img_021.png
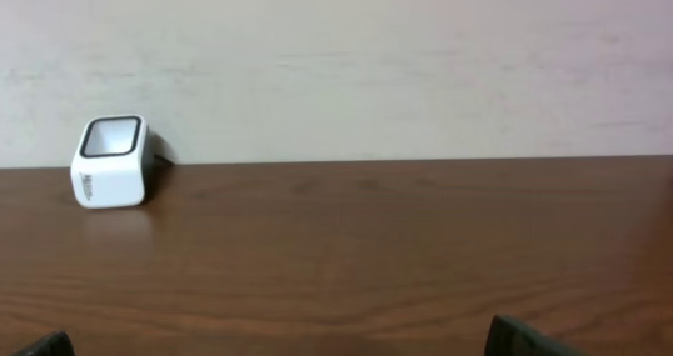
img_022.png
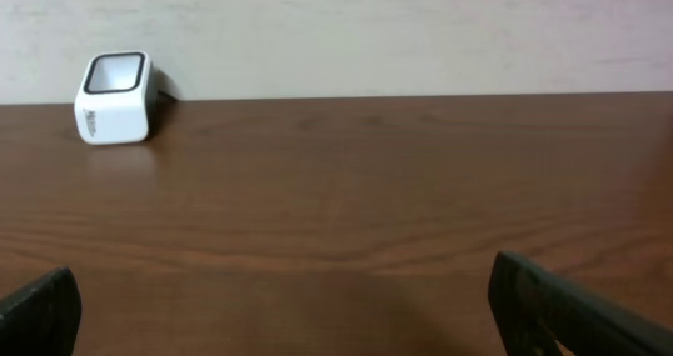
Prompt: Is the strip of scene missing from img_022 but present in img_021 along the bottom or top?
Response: Top.

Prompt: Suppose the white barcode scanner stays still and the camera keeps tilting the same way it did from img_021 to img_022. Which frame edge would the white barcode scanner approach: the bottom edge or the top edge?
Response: The top edge.

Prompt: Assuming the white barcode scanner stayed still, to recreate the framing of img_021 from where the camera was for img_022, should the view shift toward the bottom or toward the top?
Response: Toward the top.

